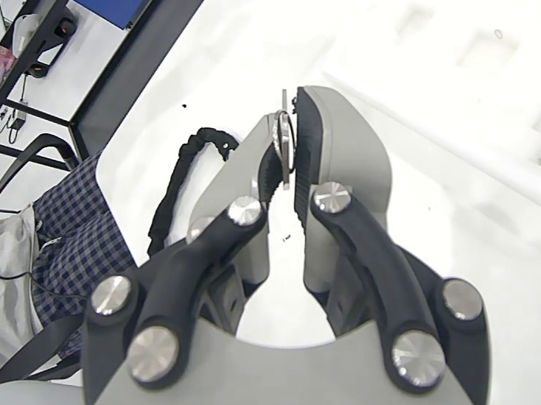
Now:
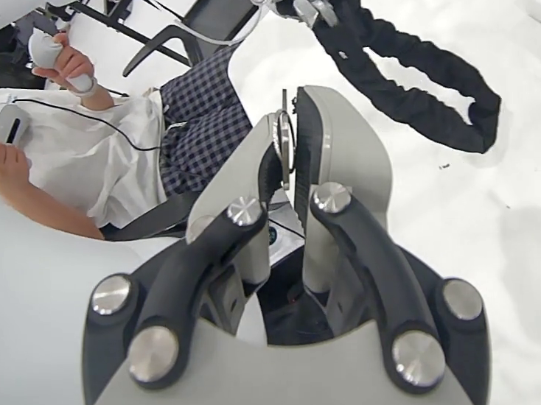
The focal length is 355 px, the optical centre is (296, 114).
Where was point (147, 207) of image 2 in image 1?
[20, 343]
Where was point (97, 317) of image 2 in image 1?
on the gripper
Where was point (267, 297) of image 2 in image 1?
out of view
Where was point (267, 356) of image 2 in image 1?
on the gripper
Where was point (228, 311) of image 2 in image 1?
on the gripper
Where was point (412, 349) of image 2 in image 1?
on the gripper
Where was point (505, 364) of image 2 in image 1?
out of view
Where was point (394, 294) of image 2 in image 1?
on the gripper
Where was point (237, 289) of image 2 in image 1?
on the gripper
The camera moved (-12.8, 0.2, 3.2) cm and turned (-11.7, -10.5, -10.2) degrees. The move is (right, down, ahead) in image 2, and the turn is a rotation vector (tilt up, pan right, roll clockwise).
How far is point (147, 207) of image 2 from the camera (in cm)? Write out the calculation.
In image 1: (20, 343)
Lens distortion: too large to triangulate
Estimated depth ≈ 80.7 cm
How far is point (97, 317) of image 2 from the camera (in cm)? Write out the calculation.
In image 1: it moves with the camera, so can't triangulate
Estimated depth ≈ 6.7 cm
